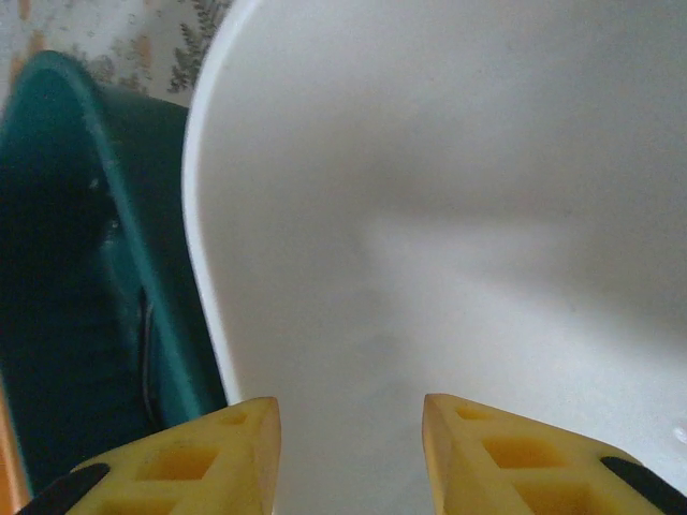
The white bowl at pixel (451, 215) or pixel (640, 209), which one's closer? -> pixel (640, 209)
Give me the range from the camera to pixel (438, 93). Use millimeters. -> about 126 millimeters
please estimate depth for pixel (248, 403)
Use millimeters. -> about 85 millimeters
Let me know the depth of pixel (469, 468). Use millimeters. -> about 62 millimeters
